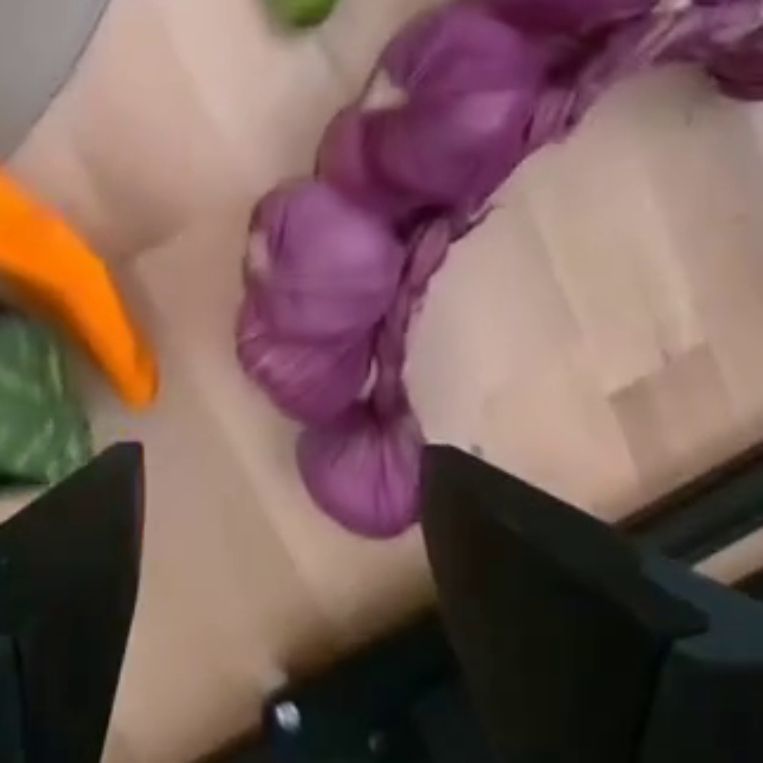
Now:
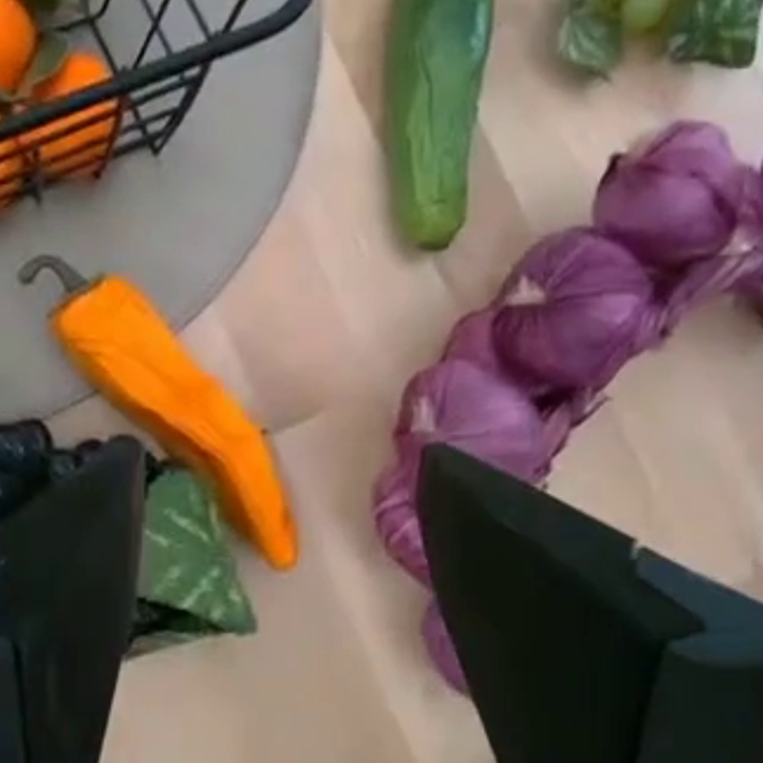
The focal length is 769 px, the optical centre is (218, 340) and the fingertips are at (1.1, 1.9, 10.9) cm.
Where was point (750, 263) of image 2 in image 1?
[684, 25]
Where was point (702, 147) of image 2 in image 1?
out of view
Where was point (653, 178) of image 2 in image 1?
out of view
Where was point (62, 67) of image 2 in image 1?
out of view
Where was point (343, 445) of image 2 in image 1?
[212, 263]
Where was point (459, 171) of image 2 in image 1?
out of view
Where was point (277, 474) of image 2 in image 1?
[127, 307]
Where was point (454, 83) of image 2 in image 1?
out of view
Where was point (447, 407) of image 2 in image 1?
[286, 243]
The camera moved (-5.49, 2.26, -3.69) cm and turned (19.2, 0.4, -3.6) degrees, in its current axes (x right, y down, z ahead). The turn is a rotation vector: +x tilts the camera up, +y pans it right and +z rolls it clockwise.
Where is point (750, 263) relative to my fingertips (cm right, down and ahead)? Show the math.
Match in image 1: (684, 25)
Lens distortion: small
With the camera's turn undone = (684, 25) rotated by (-19.2, -0.4, 3.6) degrees = (655, 326)
Disparity in x = 655 - 750 = -95 px
Pixels from centre = 655 - 218 = 437 px
Depth = (focal length · move right - pixels from centre · move ahead) / disparity = (769 · (-5.49) - 437 · (-3.69)) / (-95) = (-4221.81 - (-1612.53)) / (-95) = -2609.28 / (-95) = 27.5 cm
Right of the camera ≈ 19.2 cm
Down from the camera ≈ -2.8 cm
Offset = (right, down, depth) - fingertips = (19.2, -2.8, 27.5) - (1.1, 1.9, 10.9) = (18.1, -4.7, 16.6) cm
Between the fingers? no
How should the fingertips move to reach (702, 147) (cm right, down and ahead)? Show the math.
Match in image 1: out of view, so can't triangulate
Estimated depth ≈ 25.8 cm
Right of the camera ≈ 16.4 cm
Down from the camera ≈ -6.6 cm
Offset = (right, down, depth) - fingertips = (16.4, -6.6, 25.8) - (1.1, 1.9, 10.9) = (15.3, -8.5, 14.9) cm
Between the fingers? no
